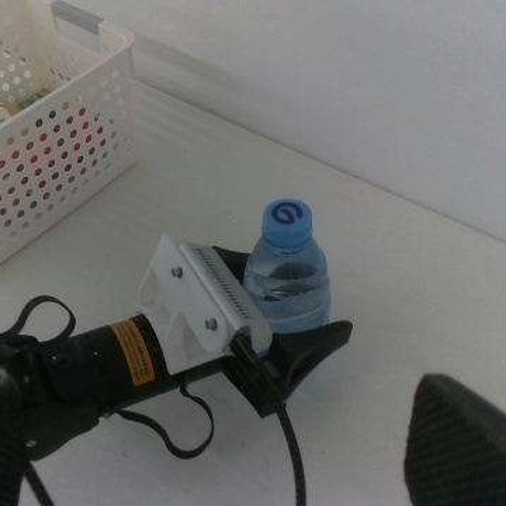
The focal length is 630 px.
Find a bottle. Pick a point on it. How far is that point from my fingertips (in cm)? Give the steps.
Where the fingertips would meet: pixel (216, 421), depth ≈ 11.9 cm
Bottle: pixel (286, 273), depth ≈ 42.7 cm
Forward = object depth - fingertip depth = 42.7 - 11.9 = 30.8 cm
Right of the fingertips ≈ 6.4 cm
Down from the fingertips ≈ -1.7 cm
Total distance = √(forward² + right² + down²) = √(30.8² + 6.4² + (-1.7)²) = 31.5 cm
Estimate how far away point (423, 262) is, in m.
0.602
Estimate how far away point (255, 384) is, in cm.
41.7
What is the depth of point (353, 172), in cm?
67.6
